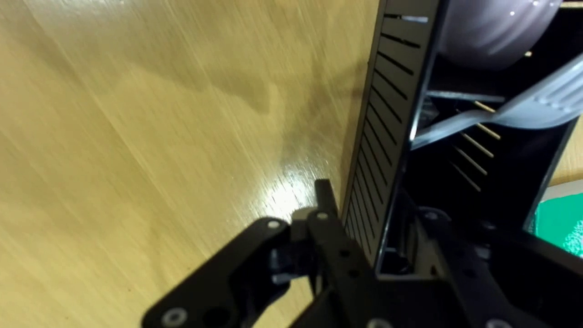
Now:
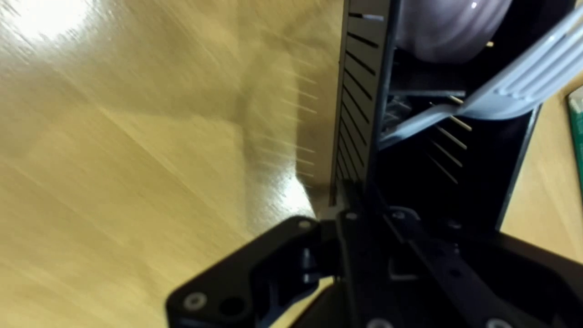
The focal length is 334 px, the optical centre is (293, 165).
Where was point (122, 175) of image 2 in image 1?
[97, 160]
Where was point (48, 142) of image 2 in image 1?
[36, 114]
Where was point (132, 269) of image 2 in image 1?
[86, 248]
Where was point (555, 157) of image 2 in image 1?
hidden
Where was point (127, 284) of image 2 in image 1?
[78, 260]
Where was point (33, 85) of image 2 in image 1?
[35, 60]
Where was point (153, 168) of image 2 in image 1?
[128, 161]
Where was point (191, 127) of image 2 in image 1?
[172, 133]
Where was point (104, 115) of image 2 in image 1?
[94, 103]
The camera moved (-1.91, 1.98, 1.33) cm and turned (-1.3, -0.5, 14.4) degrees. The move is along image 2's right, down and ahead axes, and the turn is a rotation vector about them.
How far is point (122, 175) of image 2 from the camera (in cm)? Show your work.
In image 1: (97, 160)
Lens distortion: small
Without the rotation = (97, 160) rotated by (1.3, 0.5, -14.4) degrees = (105, 201)
Disparity in y = 201 − 175 = 26 px
Pixels from centre = 201 − 165 = 36 px
Depth = (focal length × move down − pixels from centre × move ahead) ÷ disparity = (334 × 1.98 − 36 × 1.33) ÷ 26 = (661.32 − 47.88) ÷ 26 = 613.44 ÷ 26 = 23.6 cm
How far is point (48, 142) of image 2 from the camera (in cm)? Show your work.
In image 1: (36, 114)
Lens distortion: small
Without the rotation = (36, 114) rotated by (1.3, 0.5, -14.4) degrees = (35, 172)
Disparity in y = 172 − 142 = 30 px
Pixels from centre = 172 − 165 = 7 px
Depth = (focal length × move down − pixels from centre × move ahead) ÷ disparity = (334 × 1.98 − 7 × 1.33) ÷ 30 = (661.32 − 9.31) ÷ 30 = 652.01 ÷ 30 = 21.7 cm
